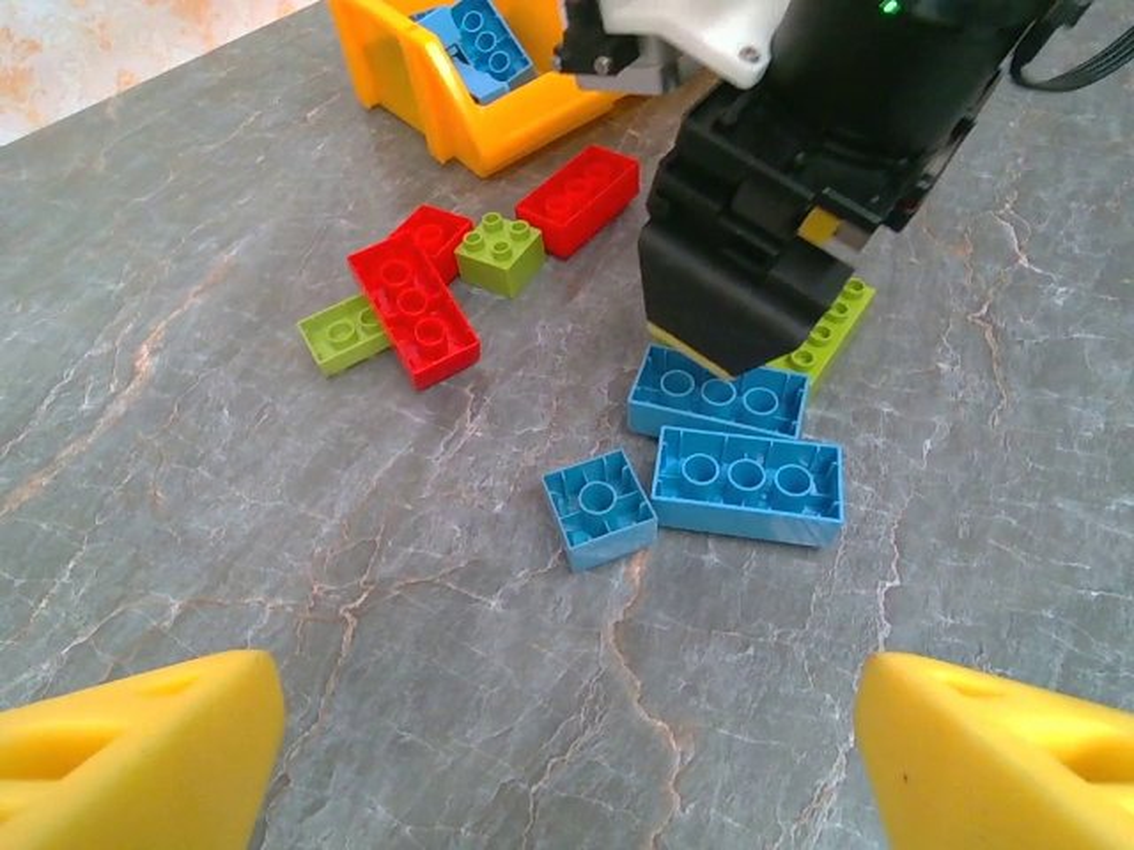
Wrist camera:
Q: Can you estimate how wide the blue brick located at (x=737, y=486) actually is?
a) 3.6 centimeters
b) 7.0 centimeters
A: a
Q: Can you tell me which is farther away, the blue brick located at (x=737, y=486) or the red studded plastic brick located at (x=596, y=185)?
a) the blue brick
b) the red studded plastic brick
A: b
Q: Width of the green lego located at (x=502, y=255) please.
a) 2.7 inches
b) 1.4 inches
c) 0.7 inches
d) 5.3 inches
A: b
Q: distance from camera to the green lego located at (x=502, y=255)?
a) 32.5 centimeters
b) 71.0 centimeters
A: a
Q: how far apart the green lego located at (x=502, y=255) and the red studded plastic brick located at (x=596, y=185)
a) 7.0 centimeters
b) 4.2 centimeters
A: a
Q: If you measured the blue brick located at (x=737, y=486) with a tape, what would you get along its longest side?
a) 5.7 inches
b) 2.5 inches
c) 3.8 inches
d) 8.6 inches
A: b
